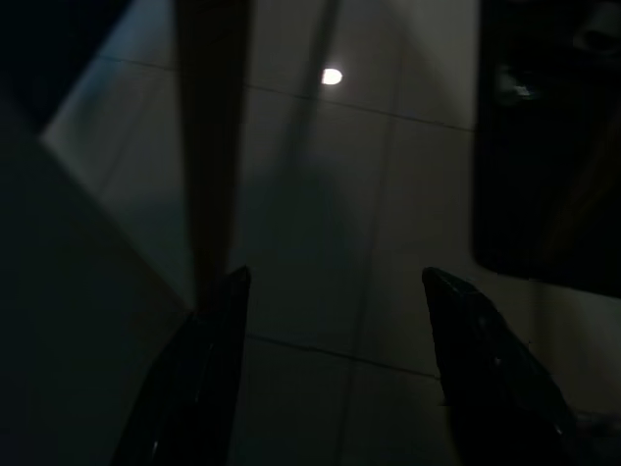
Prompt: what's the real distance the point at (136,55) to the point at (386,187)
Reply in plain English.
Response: Close to 64.8cm.

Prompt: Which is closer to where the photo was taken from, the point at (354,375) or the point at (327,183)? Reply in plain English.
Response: The point at (354,375) is the nearer one.

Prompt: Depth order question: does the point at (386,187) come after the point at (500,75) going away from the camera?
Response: no

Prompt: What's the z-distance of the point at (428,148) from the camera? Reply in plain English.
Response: It's roughly 87.5cm from the lens.

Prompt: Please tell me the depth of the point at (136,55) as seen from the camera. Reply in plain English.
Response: It's roughly 90.0cm from the lens.

